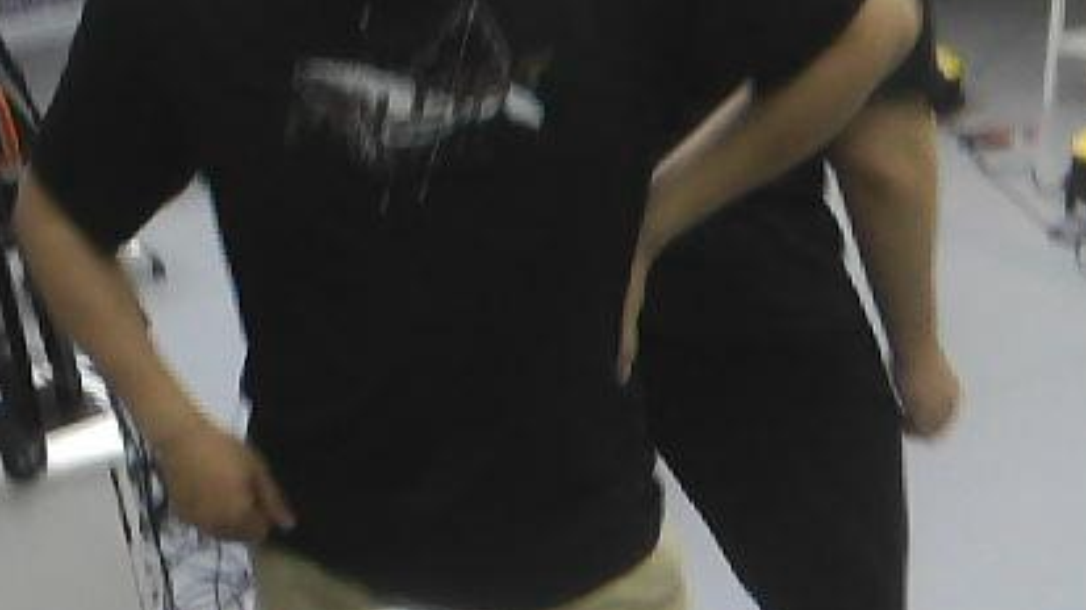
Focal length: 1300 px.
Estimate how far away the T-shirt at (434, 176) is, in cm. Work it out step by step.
Real size ≈ 40.6 cm
Edges: (78, 39), (630, 252)
Apparent size = √((630 − 78)² + (252 − 39)²) = 592 px
Distance from the camera = focal length × real size / apparent size = 1300 × 40.6 / 592 = 89.2 cm
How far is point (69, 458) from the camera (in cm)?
188.0
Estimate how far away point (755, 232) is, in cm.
126.2
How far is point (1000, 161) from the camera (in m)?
4.479
